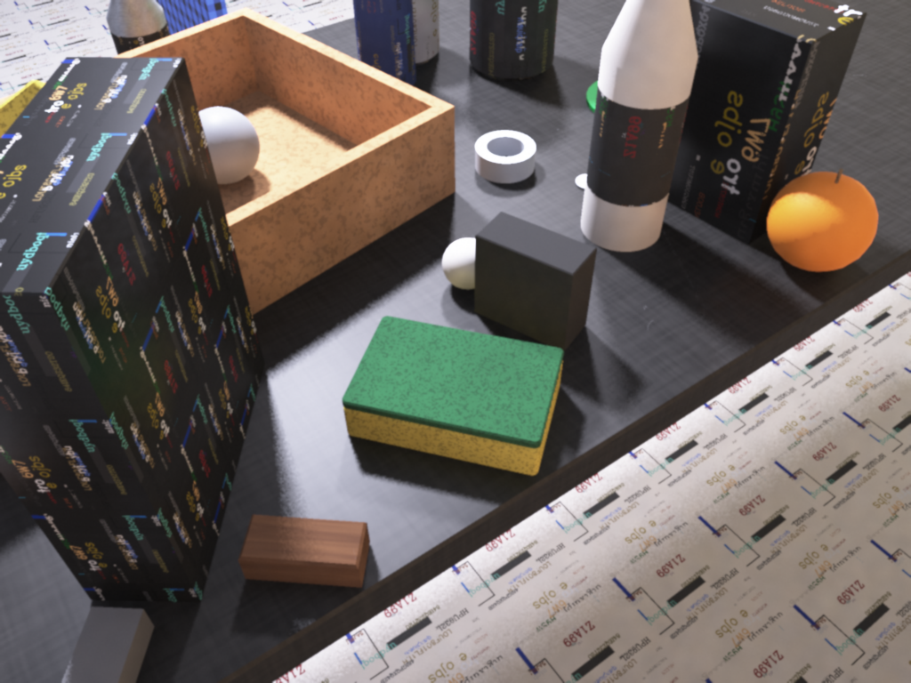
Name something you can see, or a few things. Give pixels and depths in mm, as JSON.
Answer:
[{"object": "block", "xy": [305, 550], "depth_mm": 392}]

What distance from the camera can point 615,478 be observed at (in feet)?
4.573

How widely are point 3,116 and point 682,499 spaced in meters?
1.160

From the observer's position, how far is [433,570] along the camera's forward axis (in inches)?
16.87

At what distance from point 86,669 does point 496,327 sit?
0.995ft

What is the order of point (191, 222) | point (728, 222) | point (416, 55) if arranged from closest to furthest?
point (191, 222), point (728, 222), point (416, 55)

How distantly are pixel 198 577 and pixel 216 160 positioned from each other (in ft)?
1.113

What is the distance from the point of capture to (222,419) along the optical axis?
0.426m

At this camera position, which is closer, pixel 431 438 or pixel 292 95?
pixel 431 438

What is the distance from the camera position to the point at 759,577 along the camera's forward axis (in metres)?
1.258

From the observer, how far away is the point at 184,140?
1.201ft

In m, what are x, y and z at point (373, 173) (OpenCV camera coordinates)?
(-0.058, -0.118, 0.561)

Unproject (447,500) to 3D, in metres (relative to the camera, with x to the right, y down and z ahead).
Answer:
(-0.005, 0.087, 0.437)

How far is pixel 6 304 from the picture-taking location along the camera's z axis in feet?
0.833

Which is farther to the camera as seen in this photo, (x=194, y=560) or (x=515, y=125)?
(x=515, y=125)

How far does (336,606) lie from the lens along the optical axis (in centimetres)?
39.4

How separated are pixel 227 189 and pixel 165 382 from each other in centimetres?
33.1

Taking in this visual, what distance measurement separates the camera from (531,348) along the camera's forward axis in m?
0.474
